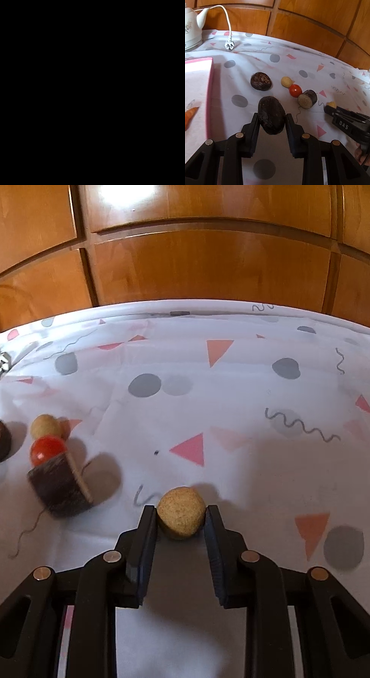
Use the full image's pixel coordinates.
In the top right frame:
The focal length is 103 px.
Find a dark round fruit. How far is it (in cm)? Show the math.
Location: (261, 81)
Edges: (250, 78), (272, 84)
Span in pixels = √((272 - 250)² + (84 - 78)²) = 23 px
Physical span ≈ 4.6 cm
Depth = focal length · physical span / span in pixels = 103 · 4.6 / 23 = 20.6 cm
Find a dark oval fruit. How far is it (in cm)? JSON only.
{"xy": [271, 114], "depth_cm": 9.9}
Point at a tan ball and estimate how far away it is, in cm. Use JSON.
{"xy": [286, 82], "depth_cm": 23.0}
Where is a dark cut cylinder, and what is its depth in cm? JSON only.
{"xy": [307, 101], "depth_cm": 19.3}
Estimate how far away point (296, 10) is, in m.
0.322
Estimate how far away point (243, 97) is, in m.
0.186
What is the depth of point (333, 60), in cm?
45.1
